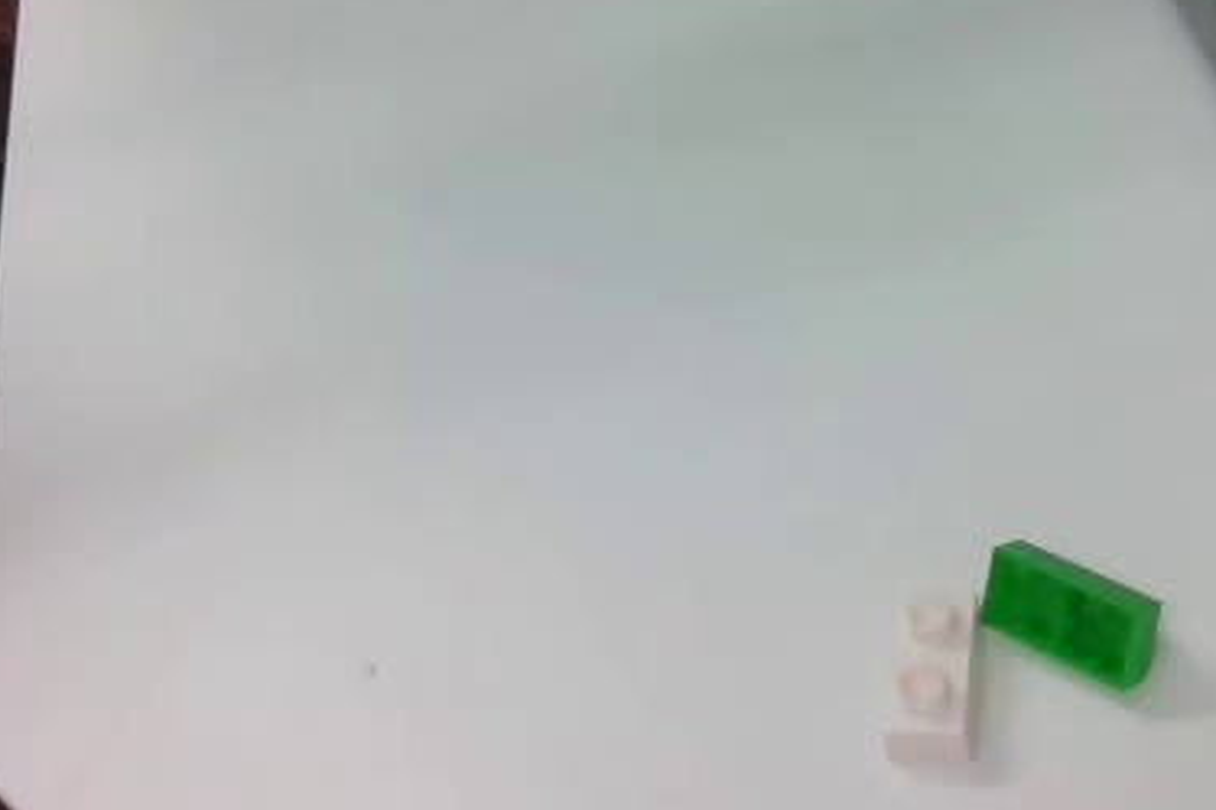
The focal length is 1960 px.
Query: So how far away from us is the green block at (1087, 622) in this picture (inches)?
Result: Approximately 14.4 inches.
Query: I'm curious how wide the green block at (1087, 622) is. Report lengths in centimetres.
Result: Probably around 1.7 centimetres.
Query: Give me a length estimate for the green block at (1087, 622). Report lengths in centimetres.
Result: Roughly 3.3 centimetres at its longest.
